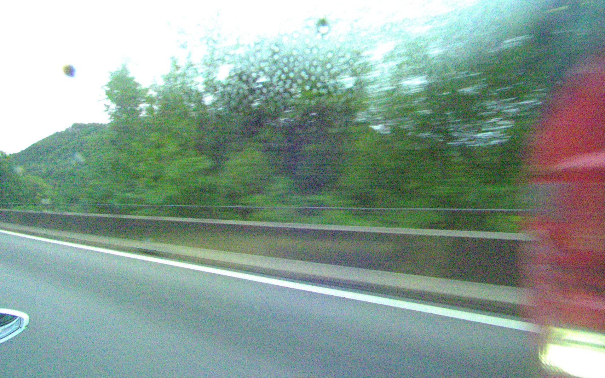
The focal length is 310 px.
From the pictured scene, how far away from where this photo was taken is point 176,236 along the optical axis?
8.93m

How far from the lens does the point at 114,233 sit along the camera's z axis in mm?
10949

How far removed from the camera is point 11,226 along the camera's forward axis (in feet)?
50.8

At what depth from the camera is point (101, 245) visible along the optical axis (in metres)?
10.0

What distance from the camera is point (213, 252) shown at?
7.85 m

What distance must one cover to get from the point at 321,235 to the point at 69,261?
20.4 ft

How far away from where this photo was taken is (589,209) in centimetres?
279

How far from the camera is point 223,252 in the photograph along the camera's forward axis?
25.6 ft

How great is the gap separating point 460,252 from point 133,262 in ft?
23.1

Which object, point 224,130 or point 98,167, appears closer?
point 224,130

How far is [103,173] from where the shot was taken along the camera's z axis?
98.1ft

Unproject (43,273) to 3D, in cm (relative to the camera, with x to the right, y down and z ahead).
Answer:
(-525, 153, 627)

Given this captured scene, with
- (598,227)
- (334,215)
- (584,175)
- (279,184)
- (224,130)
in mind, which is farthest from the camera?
(224,130)

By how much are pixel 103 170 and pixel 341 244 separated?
34257mm

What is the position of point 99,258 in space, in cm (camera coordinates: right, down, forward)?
(-524, 157, 796)

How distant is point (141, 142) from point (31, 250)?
2800 cm

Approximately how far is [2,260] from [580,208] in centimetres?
1122

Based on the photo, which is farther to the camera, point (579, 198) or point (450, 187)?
point (450, 187)

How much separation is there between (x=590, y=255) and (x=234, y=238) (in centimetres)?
659

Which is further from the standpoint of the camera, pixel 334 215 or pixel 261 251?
pixel 334 215

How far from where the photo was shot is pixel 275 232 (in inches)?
277

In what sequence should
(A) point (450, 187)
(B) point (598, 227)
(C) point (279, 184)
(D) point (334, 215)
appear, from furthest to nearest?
(C) point (279, 184), (A) point (450, 187), (D) point (334, 215), (B) point (598, 227)

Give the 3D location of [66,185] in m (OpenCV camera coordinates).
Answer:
(-22.34, -0.90, 29.18)
